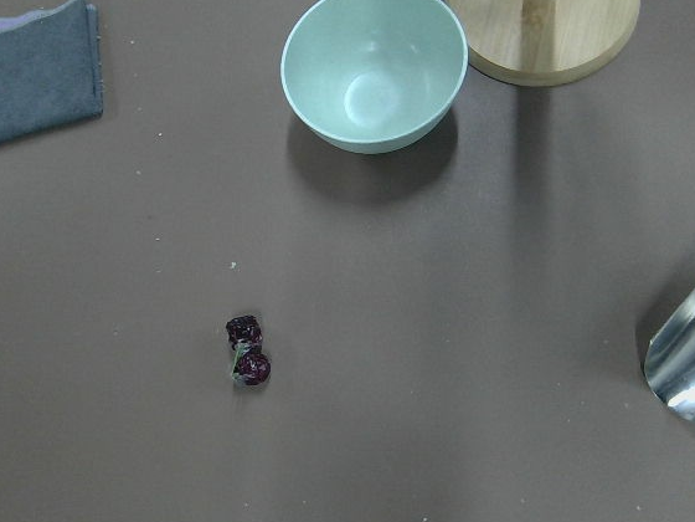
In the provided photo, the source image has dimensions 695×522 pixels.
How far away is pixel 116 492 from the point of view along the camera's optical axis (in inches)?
16.14

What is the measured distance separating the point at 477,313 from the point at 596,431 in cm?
10.7

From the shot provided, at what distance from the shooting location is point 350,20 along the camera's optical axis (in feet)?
1.468

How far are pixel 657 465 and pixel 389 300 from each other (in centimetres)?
20.1

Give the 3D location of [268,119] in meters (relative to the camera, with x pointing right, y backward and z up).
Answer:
(-0.066, -0.477, 0.117)

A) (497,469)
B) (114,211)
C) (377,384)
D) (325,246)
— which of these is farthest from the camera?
(114,211)

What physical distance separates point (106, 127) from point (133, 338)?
0.192 metres

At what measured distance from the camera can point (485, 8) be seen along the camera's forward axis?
0.463 meters

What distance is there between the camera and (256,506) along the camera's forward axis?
1.291ft

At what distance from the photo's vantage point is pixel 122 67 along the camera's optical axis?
0.514 meters

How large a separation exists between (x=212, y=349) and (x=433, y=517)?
0.195 m

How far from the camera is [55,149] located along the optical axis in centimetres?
50.1

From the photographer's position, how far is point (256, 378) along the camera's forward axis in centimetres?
40.5

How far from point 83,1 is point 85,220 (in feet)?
0.705

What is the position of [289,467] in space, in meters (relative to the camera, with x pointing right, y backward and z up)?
(-0.040, -0.397, -0.144)

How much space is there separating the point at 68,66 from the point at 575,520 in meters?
0.540

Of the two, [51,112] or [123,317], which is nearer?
[123,317]

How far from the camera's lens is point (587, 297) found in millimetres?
400

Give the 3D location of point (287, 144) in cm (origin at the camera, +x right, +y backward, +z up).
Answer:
(-4.9, -46.8, 9.5)

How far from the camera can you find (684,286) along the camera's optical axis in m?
0.393

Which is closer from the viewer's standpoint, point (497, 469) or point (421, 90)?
point (497, 469)

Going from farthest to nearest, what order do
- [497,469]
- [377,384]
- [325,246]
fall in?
[325,246]
[377,384]
[497,469]

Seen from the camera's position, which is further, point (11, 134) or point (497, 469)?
point (11, 134)
